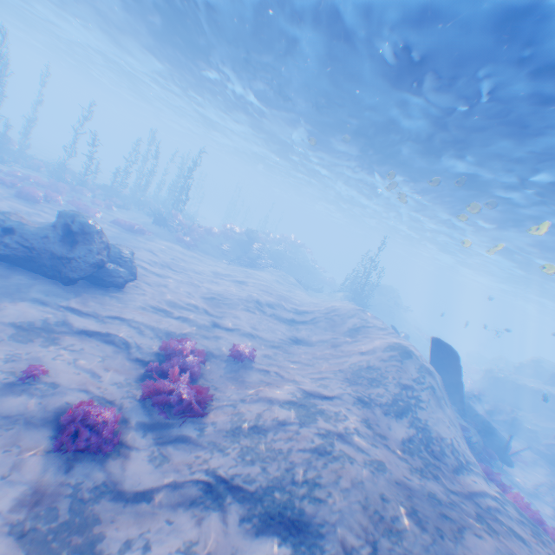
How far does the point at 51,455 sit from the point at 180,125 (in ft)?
181

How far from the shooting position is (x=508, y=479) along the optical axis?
45.8 ft

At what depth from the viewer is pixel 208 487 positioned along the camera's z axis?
5297 mm

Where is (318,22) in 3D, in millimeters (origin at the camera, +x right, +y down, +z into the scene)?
(1540, -9548, 10375)

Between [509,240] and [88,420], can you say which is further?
[509,240]

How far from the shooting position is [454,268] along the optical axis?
172 feet

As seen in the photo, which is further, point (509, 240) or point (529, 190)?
point (509, 240)

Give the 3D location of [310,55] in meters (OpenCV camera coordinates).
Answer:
(1.50, -9.99, 12.47)

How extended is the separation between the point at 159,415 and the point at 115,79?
4869cm

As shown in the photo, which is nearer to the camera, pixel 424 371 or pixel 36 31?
pixel 424 371

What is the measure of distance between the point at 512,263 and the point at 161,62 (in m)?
38.5

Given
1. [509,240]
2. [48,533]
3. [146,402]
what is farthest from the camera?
[509,240]

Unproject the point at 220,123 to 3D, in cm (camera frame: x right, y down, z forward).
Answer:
(-683, -1850, 3334)

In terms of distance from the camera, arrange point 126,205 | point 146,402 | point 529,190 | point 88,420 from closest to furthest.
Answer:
point 88,420 → point 146,402 → point 529,190 → point 126,205

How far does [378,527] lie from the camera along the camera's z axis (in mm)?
4910

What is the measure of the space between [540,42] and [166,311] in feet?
47.5

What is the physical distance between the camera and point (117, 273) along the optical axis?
37.6 ft

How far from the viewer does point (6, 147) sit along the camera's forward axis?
22.3 metres

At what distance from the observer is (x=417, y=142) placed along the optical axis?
49.9ft

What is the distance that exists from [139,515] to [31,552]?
1357 mm

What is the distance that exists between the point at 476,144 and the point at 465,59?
512 centimetres

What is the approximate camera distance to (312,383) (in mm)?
9484

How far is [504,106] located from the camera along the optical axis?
9.88 m
